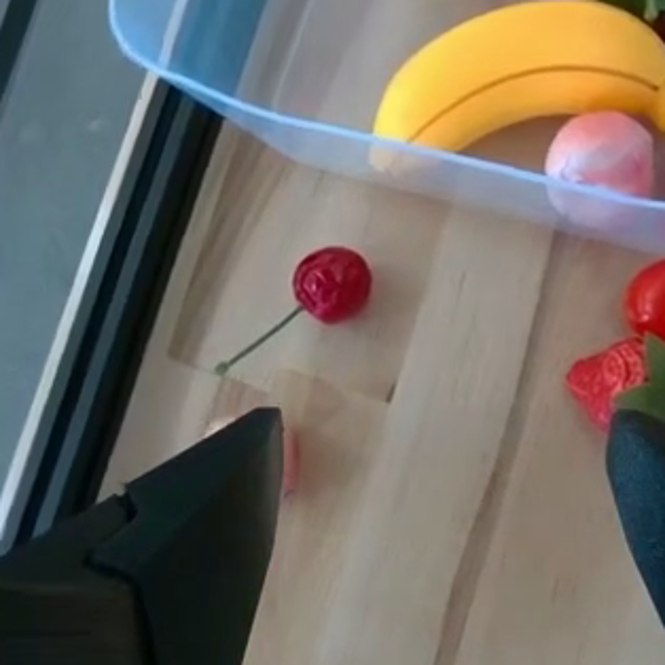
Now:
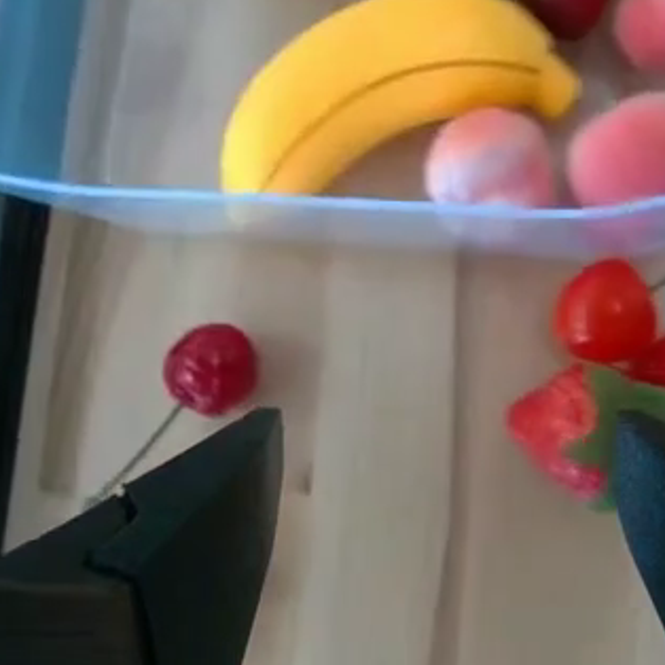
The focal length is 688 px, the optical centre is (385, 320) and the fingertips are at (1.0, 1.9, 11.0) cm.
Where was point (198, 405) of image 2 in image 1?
[316, 310]
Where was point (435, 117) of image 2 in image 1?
[564, 111]
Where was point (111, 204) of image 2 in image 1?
[273, 127]
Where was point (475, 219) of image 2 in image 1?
[580, 197]
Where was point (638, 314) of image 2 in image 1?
out of view
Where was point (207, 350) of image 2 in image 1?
[332, 267]
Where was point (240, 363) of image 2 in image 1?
[357, 283]
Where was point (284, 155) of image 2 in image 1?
[433, 117]
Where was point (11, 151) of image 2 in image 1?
[204, 66]
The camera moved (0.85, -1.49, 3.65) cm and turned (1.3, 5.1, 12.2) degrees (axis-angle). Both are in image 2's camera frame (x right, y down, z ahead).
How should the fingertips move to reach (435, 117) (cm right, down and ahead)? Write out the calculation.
In image 1: (564, 111)
Lens distortion: small
With the camera's turn undone = (564, 111) rotated by (-1.3, -5.1, -12.2) degrees = (454, 105)
Disparity in x = 454 - 435 = 19 px
Pixels from centre = 454 - 385 = 69 px
Depth = (focal length * move right - pixels from centre * move ahead) / disparity = (688 * 0.85 - 69 * 3.65) / 19 = (584.8 - 251.85) / 19 = 332.95 / 19 = 17.5 cm
Right of the camera = (x - centre x) * depth / focal length = (435 - 385) * 17.5 / 688 = 1.3 cm
Down from the camera = (y - centre y) * depth / focal length = (117 - 320) * 17.5 / 688 = -5.2 cm
From the fingertips = (right, down, depth) - fingertips = (1.3, -5.2, 17.5) - (1.0, 1.9, 11.0) = (0.3, -7.1, 6.5) cm
Is that point where the fingertips would close? no
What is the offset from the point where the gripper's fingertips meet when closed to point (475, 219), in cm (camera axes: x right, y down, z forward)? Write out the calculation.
In image 1: (580, 197)
Lens distortion: small
With the camera's turn undone = (580, 197) rotated by (-1.3, -5.1, -12.2) degrees = (487, 184)
Disparity in y = 184 - 219 = -35 px
Pixels from centre = 184 - 320 = -136 px
Depth = (focal length * move down - pixels from centre * move ahead) / disparity = (688 * (-1.49) - (-136) * 3.65) / (-35) = (-1025.12 - (-496.4)) / (-35) = -528.72 / (-35) = 15.1 cm
Right of the camera = (x - centre x) * depth / focal length = (475 - 385) * 15.1 / 688 = 2.0 cm
Down from the camera = (y - centre y) * depth / focal length = (219 - 320) * 15.1 / 688 = -2.2 cm
From the fingertips = (right, down, depth) - fingertips = (2.0, -2.2, 15.1) - (1.0, 1.9, 11.0) = (1.0, -4.1, 4.1) cm
Is that point where the fingertips would close? no
